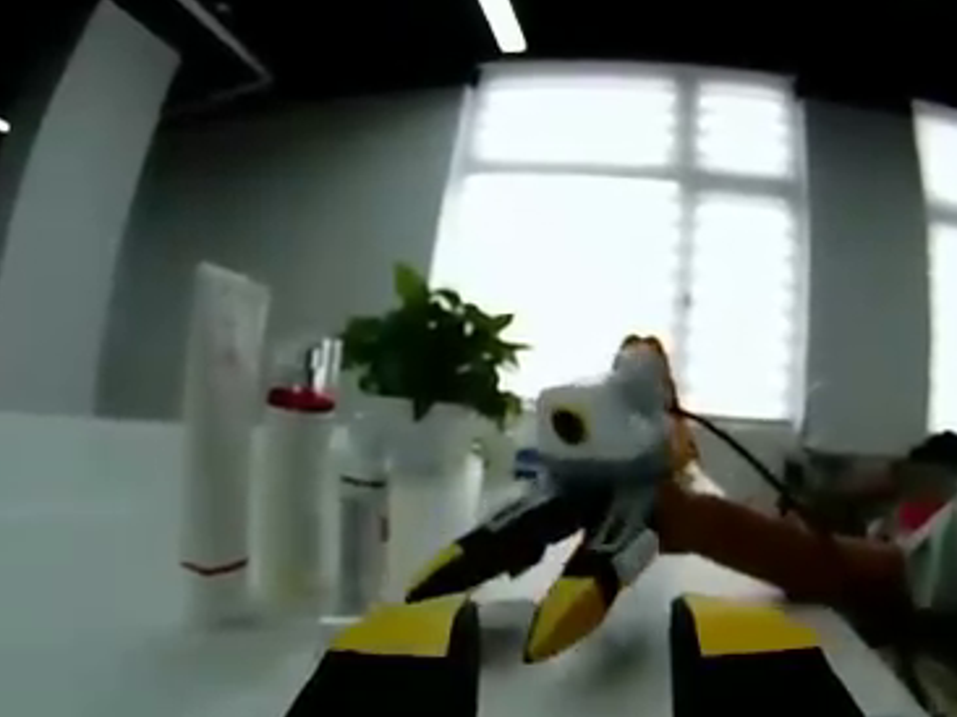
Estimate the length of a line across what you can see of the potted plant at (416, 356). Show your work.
Physical size ≈ 32.4 cm
Edges: (371, 317), (499, 428)
Size in pixels = √((499 − 371)² + (428 − 317)²) = 169 px
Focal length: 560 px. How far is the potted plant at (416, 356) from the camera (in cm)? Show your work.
Distance from the camera = focal length × physical size / size in pixels = 560 × 32.4 / 169 = 107.4 cm
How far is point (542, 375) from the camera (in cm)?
247.5
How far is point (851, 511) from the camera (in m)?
1.954
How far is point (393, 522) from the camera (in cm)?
54.8
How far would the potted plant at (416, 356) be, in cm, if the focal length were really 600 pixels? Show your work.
Distance from the camera = focal length × physical size / size in pixels = 600 × 32.4 / 169 = 115.0 cm
